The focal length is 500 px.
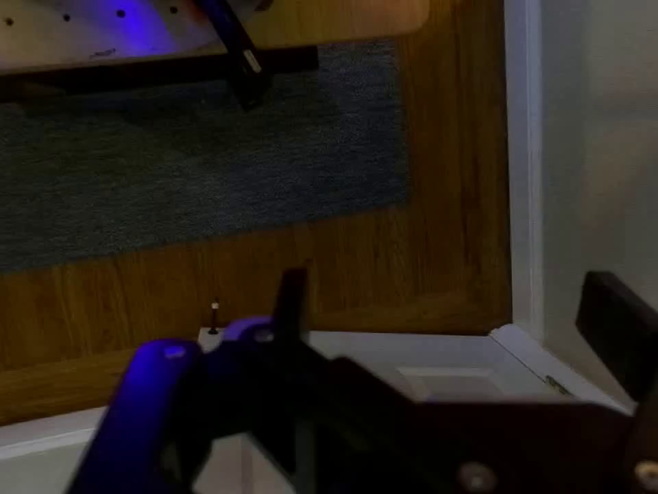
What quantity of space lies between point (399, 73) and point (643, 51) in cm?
54.8

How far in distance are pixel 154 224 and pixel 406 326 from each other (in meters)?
0.730

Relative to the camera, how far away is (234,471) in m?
0.788

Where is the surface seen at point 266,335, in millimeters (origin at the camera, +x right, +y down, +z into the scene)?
(-14, 20, 115)

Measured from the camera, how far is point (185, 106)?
119.1cm

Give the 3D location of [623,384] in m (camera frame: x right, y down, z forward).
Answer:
(0.079, 0.037, 0.132)

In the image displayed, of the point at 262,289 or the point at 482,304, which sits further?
the point at 482,304

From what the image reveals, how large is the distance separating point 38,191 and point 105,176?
0.149 meters

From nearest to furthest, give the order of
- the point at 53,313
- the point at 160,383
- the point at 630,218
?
the point at 160,383, the point at 630,218, the point at 53,313

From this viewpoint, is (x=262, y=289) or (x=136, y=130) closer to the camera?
(x=136, y=130)

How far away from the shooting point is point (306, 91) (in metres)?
1.232

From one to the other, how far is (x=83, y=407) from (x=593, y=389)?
1.263 metres

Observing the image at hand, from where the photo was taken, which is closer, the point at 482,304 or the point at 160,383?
the point at 160,383

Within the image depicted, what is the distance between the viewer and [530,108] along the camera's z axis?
124.4 cm

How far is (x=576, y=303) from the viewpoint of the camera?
1.188 m

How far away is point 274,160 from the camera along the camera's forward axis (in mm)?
1258

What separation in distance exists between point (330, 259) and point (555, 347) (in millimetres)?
642

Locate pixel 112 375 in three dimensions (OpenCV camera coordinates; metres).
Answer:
(-0.558, 0.332, 1.329)

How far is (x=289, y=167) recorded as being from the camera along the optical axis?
127.0 centimetres

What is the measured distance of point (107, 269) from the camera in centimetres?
125.7

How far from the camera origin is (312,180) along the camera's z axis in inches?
50.68

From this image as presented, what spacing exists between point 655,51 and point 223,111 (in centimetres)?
89.6

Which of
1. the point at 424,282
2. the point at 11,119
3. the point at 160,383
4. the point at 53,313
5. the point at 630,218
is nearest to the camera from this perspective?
the point at 160,383
